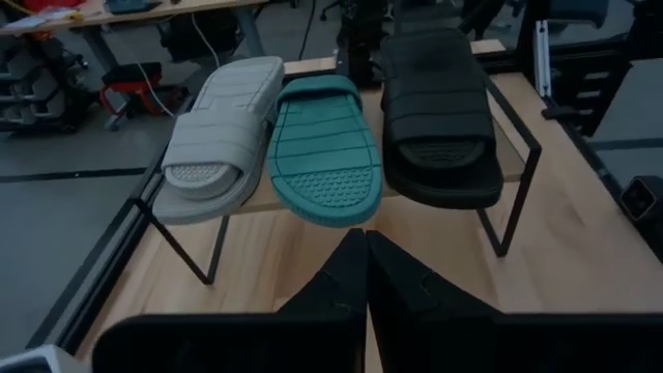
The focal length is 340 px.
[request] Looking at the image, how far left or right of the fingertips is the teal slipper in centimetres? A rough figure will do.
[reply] Left by 2 centimetres
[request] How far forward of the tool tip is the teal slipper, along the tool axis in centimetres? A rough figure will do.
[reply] 21 centimetres
